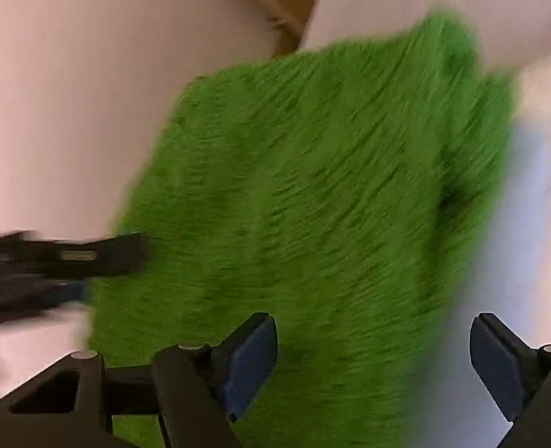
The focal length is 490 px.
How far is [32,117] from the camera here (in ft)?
3.424

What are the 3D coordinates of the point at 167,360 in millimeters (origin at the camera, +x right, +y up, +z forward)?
(-22, -26, 94)

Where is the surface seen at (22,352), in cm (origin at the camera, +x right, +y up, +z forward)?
(-57.5, -27.9, 98.5)

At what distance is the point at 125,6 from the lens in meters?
1.212

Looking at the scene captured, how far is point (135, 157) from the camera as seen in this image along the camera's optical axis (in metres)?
1.237

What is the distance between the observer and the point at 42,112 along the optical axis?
3.484ft

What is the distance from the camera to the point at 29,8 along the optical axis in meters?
1.026

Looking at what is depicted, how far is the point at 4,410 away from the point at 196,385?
0.035 meters

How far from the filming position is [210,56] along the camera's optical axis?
1413mm

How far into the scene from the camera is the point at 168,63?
1.309 metres

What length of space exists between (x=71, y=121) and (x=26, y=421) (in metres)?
1.175

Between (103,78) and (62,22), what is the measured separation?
184 mm

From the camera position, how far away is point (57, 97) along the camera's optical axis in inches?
42.90

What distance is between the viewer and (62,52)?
1094 mm

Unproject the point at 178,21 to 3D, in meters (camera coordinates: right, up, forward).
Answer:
(-0.296, 0.570, 1.333)
